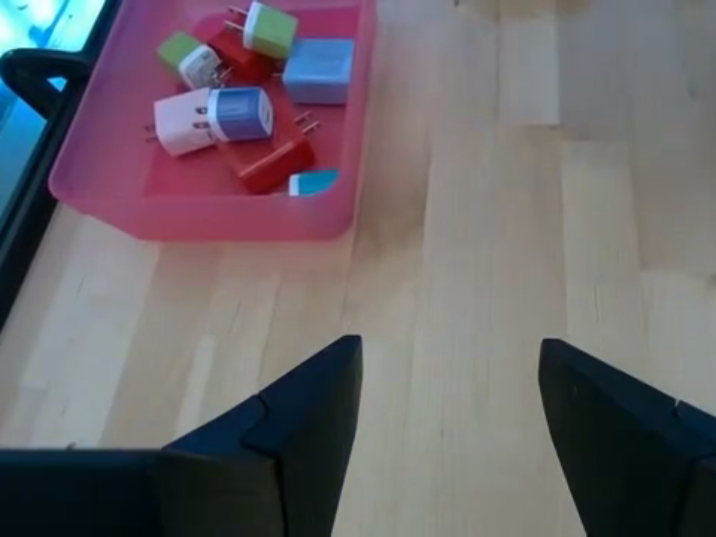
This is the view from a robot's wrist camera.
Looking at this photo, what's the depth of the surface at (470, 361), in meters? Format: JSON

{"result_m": 0.287}

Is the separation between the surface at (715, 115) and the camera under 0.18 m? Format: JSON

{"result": false}

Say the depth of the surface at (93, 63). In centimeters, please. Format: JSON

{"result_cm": 42.4}

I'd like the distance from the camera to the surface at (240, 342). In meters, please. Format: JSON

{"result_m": 0.322}

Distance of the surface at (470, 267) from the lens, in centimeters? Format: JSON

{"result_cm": 31.2}

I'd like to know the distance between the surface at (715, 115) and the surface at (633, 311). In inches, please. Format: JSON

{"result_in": 6.6}

